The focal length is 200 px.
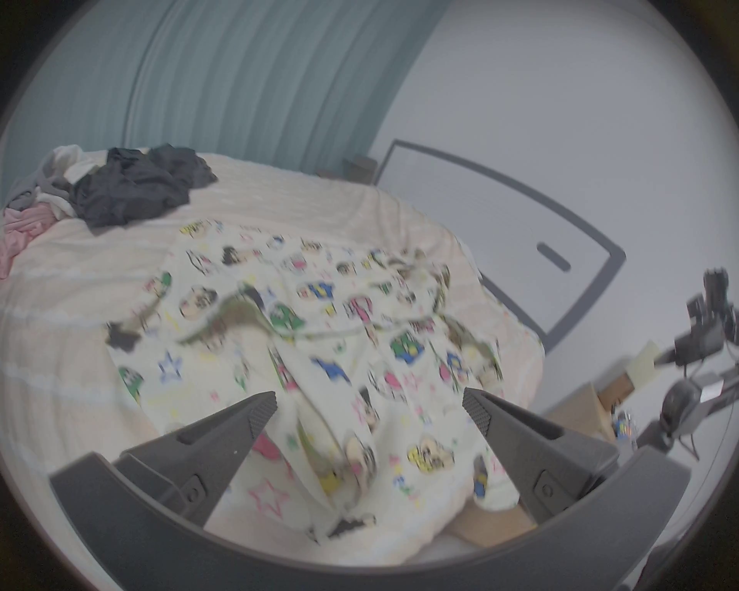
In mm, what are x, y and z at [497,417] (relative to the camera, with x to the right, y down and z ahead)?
(50, 47, 61)

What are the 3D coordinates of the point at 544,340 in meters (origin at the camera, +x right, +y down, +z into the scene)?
(0.673, 0.173, 0.598)

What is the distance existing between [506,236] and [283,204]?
2.780 feet

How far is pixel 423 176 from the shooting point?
3.413ft

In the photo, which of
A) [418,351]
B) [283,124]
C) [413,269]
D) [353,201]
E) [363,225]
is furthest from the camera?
[283,124]

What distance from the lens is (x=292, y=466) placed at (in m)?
0.112

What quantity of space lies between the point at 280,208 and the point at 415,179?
924 millimetres

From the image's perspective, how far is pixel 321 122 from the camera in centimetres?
115.8

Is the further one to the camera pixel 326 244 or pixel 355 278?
pixel 326 244

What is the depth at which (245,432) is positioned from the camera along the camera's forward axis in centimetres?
6.3

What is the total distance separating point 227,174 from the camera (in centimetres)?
55.8

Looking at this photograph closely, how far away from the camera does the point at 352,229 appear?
21.77 inches

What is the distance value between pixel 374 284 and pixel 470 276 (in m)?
0.400

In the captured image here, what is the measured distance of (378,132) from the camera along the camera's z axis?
53.62 inches

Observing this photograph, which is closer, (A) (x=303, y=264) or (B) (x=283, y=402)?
(B) (x=283, y=402)

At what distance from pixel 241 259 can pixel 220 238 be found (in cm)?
6.0

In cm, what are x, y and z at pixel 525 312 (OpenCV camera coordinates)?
(62.3, 6.9, 66.4)

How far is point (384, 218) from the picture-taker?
671mm

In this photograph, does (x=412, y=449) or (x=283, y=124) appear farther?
(x=283, y=124)

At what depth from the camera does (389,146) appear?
4.169ft

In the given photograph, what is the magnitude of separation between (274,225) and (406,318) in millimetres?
319

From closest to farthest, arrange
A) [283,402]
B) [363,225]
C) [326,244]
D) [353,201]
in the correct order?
[283,402], [326,244], [363,225], [353,201]

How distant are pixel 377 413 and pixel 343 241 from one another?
1.192 ft
